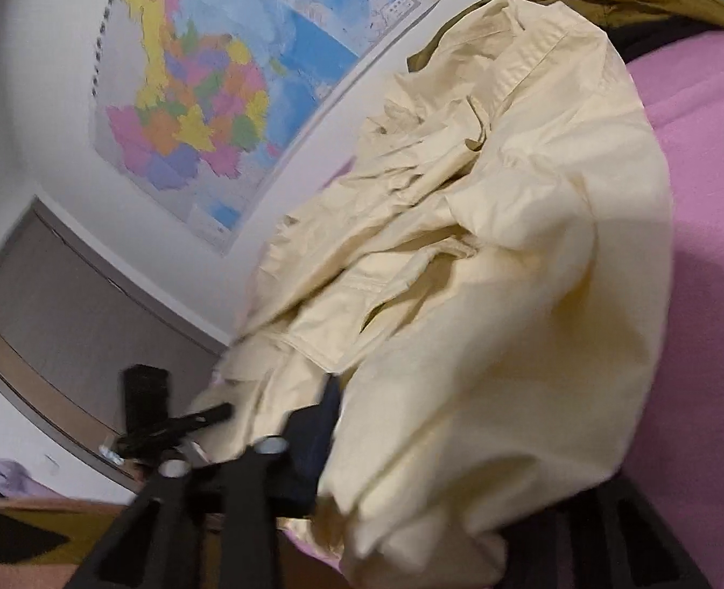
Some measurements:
> Along the viewing direction, how far away is the surface at x=366, y=57? A rough figure will do.
43 centimetres
> The surface at x=211, y=55 — depth? A rough figure will do.
46 centimetres
> Based on this photo, what's the distance between the surface at x=366, y=57 and the surface at x=258, y=504? A rough figure will do.
56 centimetres
> how far away is the surface at x=258, y=504 from the camera in this shot
A rough figure will do.
6 centimetres
> What distance separates the surface at x=233, y=281 from the camera? A rough figure will do.
116 centimetres
